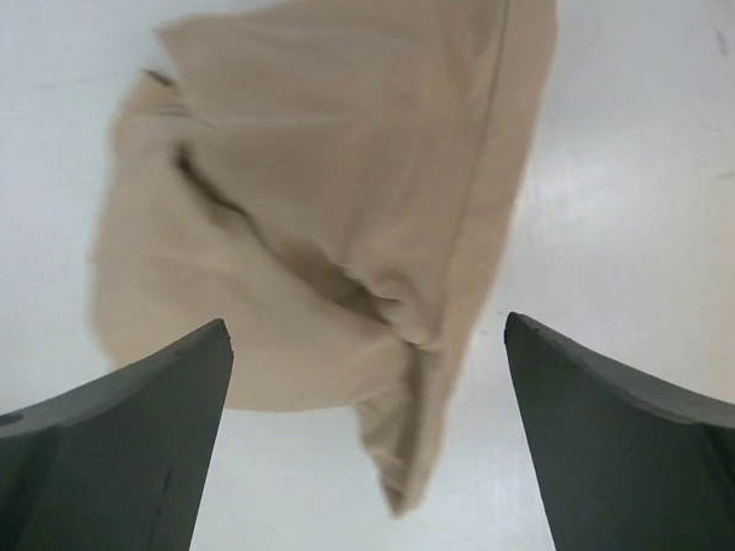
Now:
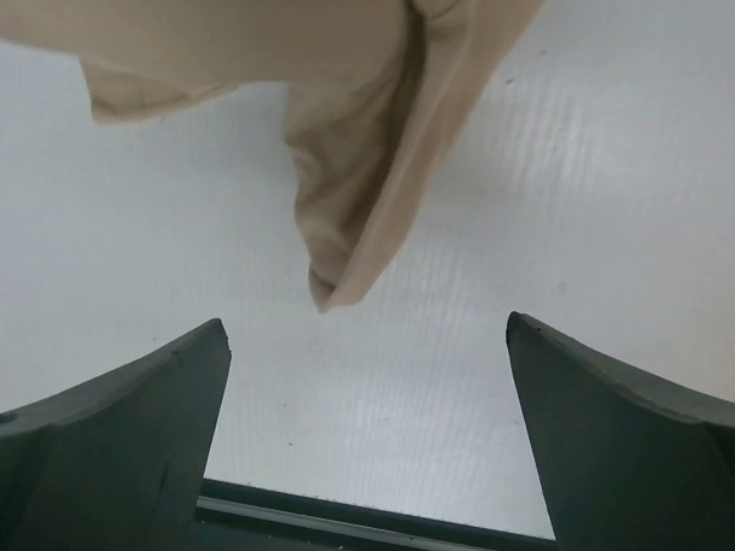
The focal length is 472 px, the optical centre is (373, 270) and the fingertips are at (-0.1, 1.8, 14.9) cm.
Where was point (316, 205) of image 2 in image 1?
[377, 438]
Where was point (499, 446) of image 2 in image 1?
out of view
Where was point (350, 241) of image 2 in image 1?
[406, 462]
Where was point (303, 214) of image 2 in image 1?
[368, 443]
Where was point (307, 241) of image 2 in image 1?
[374, 458]
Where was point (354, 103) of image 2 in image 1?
[385, 371]
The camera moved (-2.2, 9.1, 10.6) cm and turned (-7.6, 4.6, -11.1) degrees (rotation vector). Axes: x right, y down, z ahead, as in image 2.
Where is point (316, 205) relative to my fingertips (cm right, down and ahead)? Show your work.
Match in image 1: (377, 438)
Lens distortion: small
Without the rotation = (377, 438) rotated by (7.6, -4.6, 11.1) degrees = (314, 365)
Shift in y = 365 − 205 = 160 px
Pixels from centre = 365 − 270 = 95 px
Depth = (focal length × move down − pixels from centre × move ahead) ÷ shift = (472 × 9.1 − 95 × 10.6) ÷ 160 = (4295.2 − 1007) ÷ 160 = 3288.2 ÷ 160 = 20.6 cm
Right of the camera = (x − centre x) × depth ÷ focal length = (316 − 373) × 20.6 ÷ 472 = -2.5 cm
Down from the camera = (y − centre y) × depth ÷ focal length = (205 − 270) × 20.6 ÷ 472 = -2.8 cm
Offset = (right, down, depth) − fingertips = (-2.5, -2.8, 20.6) − (-0.1, 1.8, 14.9) = (-2.4, -4.6, 5.7) cm
If I closed now, would that point be between the fingertips? no
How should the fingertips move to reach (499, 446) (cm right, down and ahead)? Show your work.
Match in image 1: out of view, so can't triangulate
Depth by eye ≈ 26.9 cm
Right of the camera = (x − centre x) × depth ÷ focal length = (499 − 373) × 26.9 ÷ 472 = 7.2 cm
Down from the camera = (y − centre y) × depth ÷ focal length = (446 − 270) × 26.9 ÷ 472 = 10.0 cm
Offset = (right, down, depth) − fingertips = (7.2, 10.0, 26.9) − (-0.1, 1.8, 14.9) = (7.3, 8.2, 12.0) cm
If I closed now, would that point be between the fingertips? no
